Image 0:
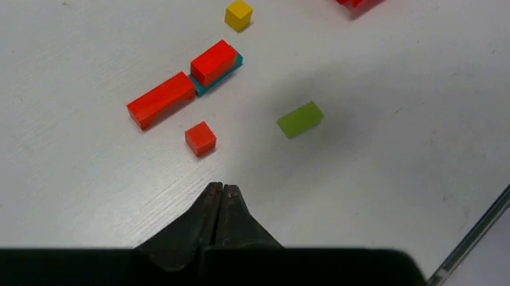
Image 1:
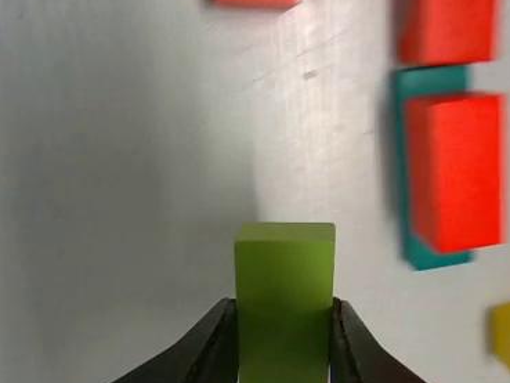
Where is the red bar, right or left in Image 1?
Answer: right
